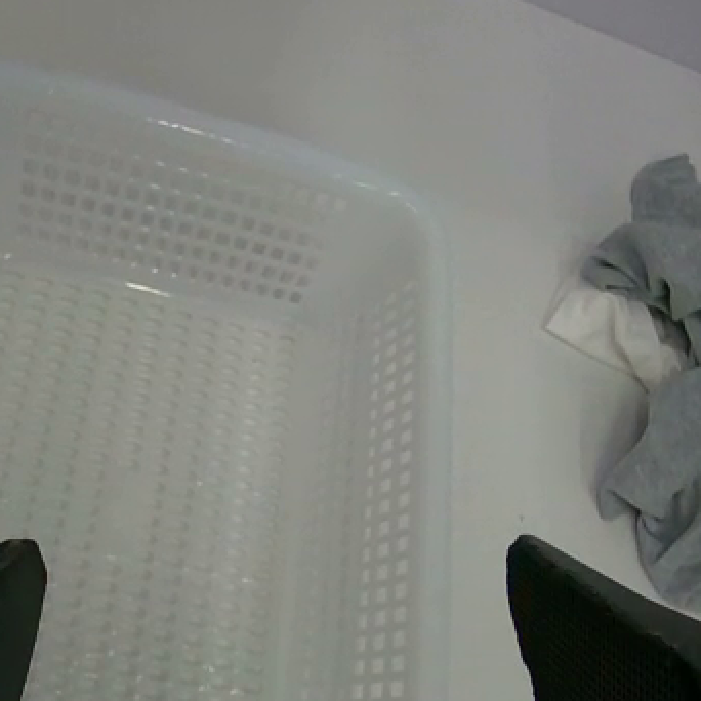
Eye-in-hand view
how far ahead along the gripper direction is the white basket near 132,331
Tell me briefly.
Approx. 10.2 inches.

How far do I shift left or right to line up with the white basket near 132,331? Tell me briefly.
Around 3.0 inches to the left.

